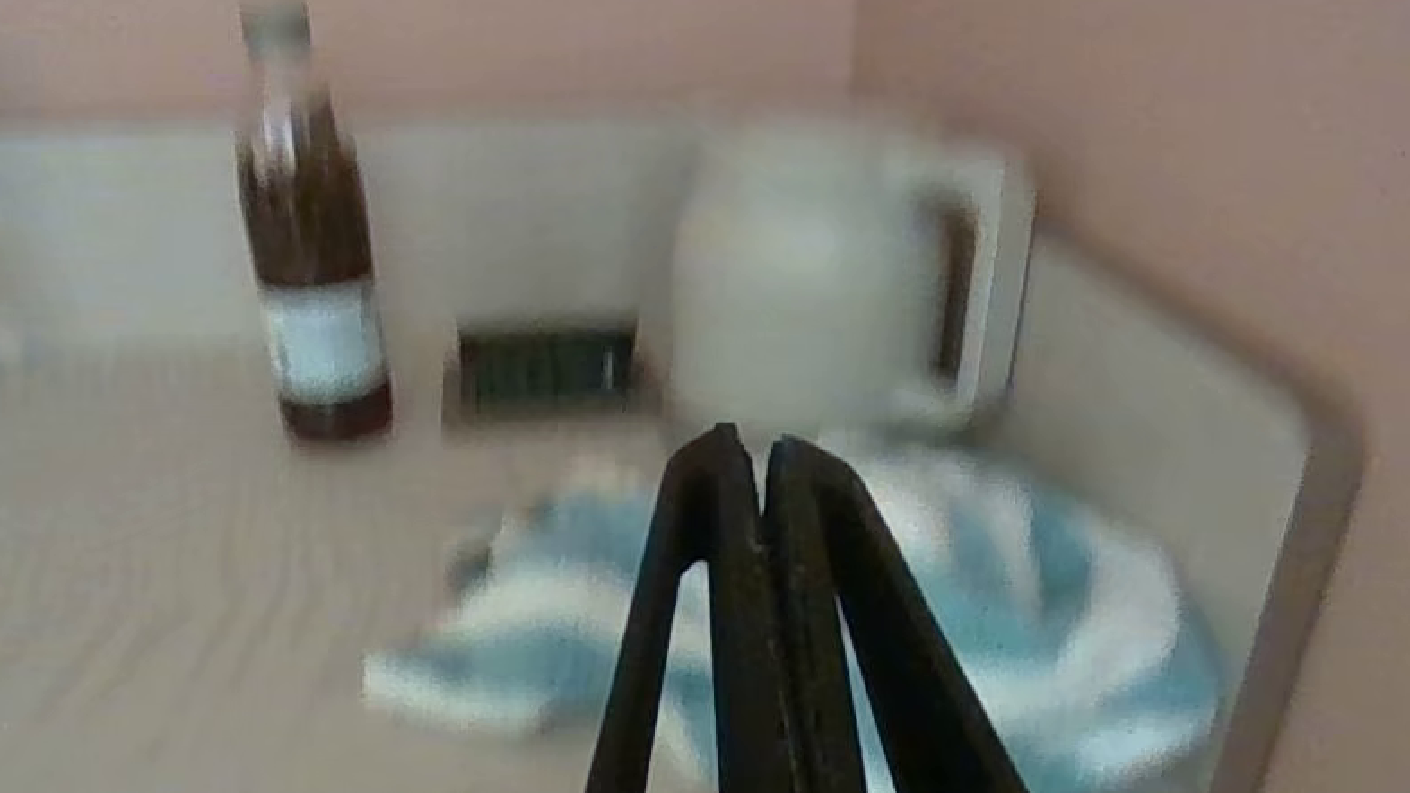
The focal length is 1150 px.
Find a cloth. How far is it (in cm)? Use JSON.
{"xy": [524, 619], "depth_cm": 45.5}
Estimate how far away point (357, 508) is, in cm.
61.0
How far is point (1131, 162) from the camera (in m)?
0.464
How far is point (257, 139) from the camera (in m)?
0.584
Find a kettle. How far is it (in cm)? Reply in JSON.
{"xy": [820, 255], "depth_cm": 53.1}
